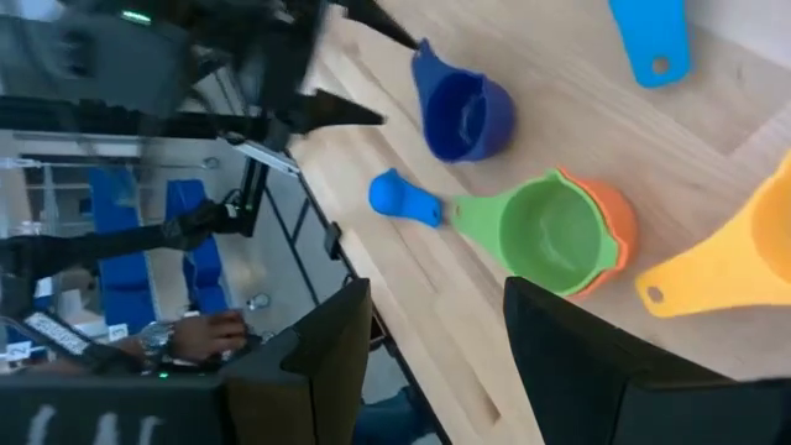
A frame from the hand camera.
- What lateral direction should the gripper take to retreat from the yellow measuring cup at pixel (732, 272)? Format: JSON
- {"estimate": "left"}
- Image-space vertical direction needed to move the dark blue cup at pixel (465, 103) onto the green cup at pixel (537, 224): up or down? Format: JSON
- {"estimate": "down"}
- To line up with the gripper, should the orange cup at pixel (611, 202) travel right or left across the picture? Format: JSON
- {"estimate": "left"}
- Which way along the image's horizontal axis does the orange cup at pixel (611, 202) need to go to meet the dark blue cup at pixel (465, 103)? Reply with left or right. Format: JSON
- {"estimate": "left"}
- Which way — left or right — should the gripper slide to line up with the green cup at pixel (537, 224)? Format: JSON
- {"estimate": "right"}
